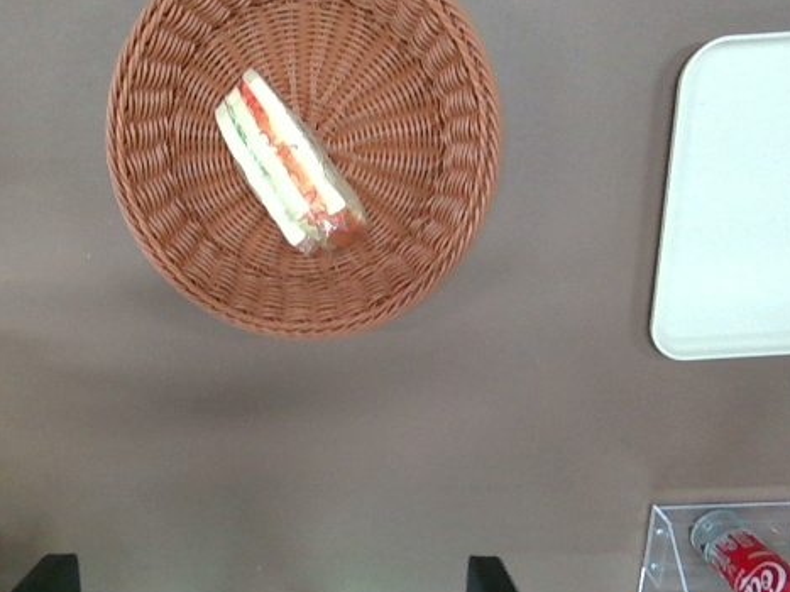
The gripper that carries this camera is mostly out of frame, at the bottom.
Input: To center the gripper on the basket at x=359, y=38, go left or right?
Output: That's right.
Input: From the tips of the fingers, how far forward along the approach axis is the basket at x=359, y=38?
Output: Still 37.6 cm.
